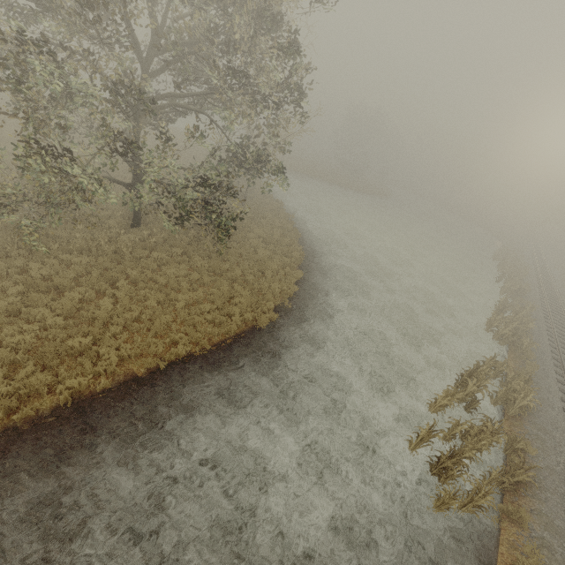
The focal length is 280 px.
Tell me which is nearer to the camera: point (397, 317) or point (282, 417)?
point (282, 417)

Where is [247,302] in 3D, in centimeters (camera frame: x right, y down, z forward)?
(-168, 96, 1361)

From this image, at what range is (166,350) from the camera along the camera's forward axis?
10.5 metres

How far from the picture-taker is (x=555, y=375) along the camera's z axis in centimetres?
1677

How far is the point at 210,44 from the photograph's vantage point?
1126cm

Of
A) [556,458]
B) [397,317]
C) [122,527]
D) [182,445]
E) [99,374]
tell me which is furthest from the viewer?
[397,317]

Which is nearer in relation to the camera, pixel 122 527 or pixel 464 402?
pixel 122 527

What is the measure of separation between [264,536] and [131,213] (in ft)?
55.1

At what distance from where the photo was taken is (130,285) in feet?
39.1

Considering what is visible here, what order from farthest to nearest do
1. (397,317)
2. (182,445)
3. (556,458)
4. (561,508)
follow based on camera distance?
1. (397,317)
2. (556,458)
3. (561,508)
4. (182,445)

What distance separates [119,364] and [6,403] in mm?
2782

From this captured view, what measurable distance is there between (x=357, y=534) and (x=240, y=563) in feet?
10.9

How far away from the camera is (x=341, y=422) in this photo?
10.5 metres

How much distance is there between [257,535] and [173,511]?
7.15 feet

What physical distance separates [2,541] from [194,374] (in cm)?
540

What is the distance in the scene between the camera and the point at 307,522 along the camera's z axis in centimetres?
767

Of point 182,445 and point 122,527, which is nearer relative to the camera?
point 122,527

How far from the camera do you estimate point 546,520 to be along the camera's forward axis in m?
9.15

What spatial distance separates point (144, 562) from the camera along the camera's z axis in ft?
20.1

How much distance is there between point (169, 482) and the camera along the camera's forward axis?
24.3 feet
